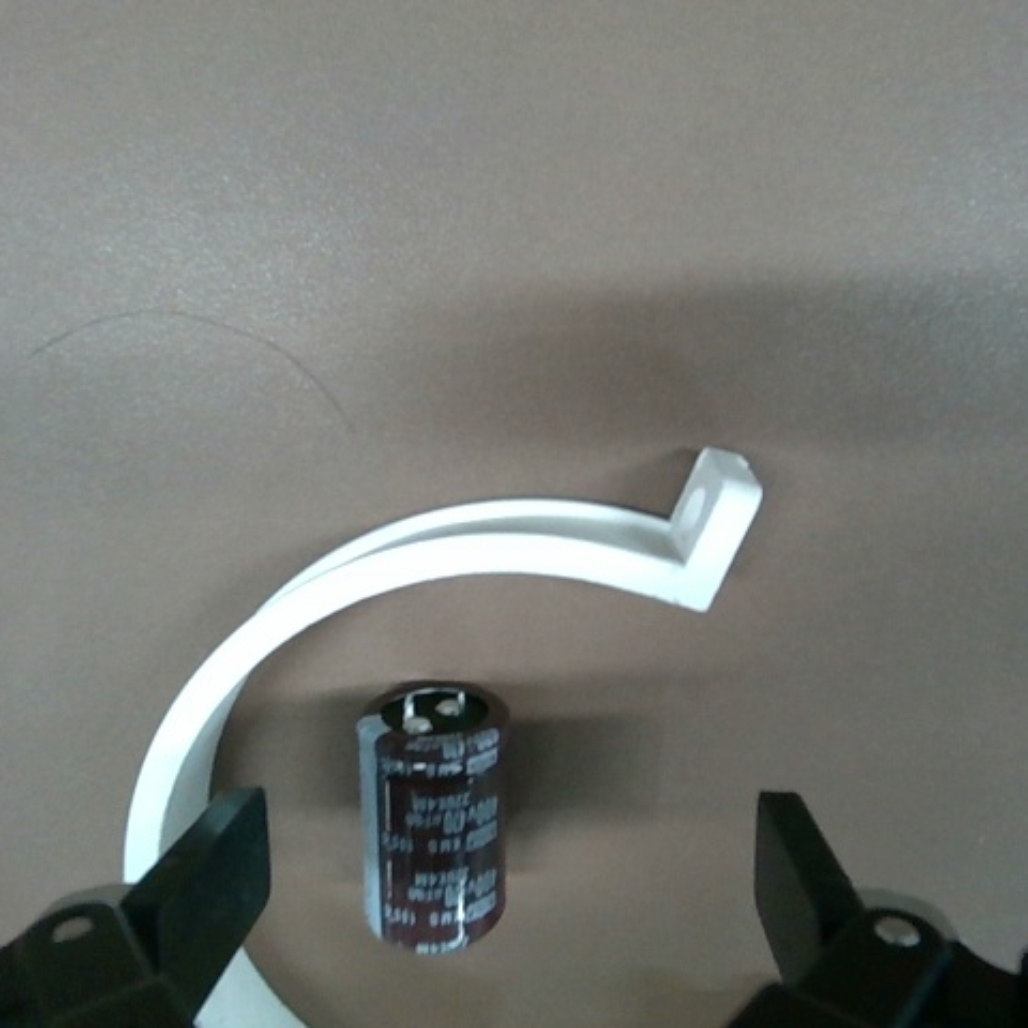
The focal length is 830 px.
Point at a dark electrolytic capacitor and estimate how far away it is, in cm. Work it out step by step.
Location: (431, 739)
Opposite edges: (433, 682), (433, 951)
Size in the image = 951 - 682 = 269 px
Actual size ≈ 5.3 cm
Depth = focal length · actual size / size in the image = 830 · 5.3 / 269 = 16.4 cm
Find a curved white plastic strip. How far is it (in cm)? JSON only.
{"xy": [673, 557], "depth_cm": 15.3}
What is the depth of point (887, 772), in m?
0.187
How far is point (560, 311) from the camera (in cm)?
16.3
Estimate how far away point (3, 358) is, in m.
0.164
